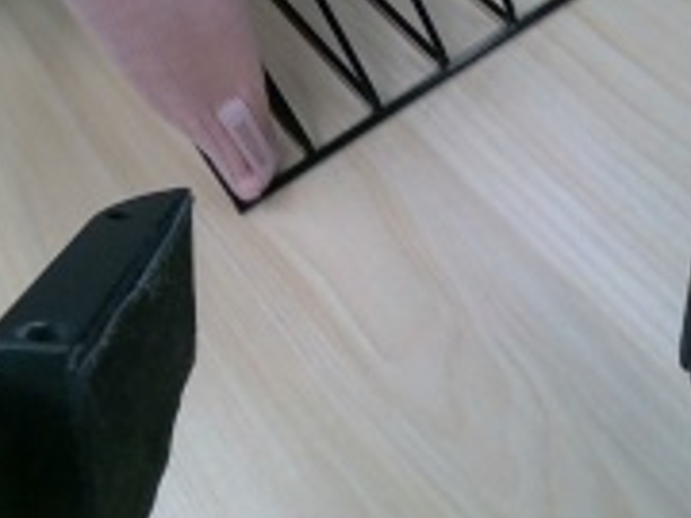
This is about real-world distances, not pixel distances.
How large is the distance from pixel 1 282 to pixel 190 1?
144 mm

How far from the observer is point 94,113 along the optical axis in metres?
0.357

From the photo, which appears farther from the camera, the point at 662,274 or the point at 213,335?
the point at 213,335

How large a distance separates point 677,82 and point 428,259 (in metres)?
0.109

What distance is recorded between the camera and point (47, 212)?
33.5cm

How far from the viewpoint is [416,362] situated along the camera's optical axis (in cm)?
26.5

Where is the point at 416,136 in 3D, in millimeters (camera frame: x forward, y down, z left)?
(307, -46, -27)

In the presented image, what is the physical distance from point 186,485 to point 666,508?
0.460ft

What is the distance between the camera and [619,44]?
0.302m

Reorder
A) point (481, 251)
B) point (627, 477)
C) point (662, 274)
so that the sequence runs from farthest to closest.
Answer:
point (481, 251), point (662, 274), point (627, 477)

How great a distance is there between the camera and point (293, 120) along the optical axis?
0.321m

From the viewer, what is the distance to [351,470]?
25.4 cm

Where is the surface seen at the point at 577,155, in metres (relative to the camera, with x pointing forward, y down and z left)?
(0.285, -0.036, -0.080)

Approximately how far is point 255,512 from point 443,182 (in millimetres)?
125

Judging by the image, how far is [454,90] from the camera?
0.312 metres

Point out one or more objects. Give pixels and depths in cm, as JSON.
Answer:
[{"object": "small sewn label", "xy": [243, 136], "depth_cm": 28.5}]

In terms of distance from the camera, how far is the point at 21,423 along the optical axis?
71 mm

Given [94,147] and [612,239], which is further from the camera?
[94,147]
